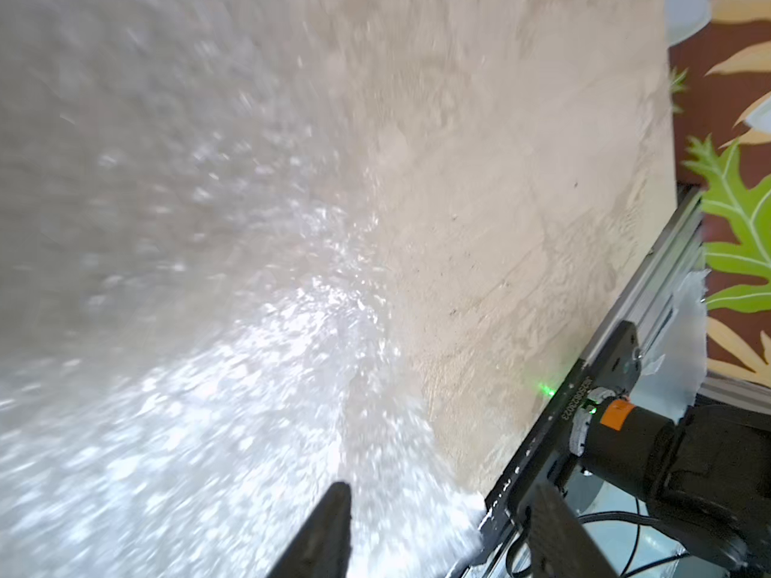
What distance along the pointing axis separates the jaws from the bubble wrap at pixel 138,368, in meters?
approximately 0.043 meters

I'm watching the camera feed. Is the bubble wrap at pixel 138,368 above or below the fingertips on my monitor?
above

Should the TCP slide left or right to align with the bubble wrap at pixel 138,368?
left

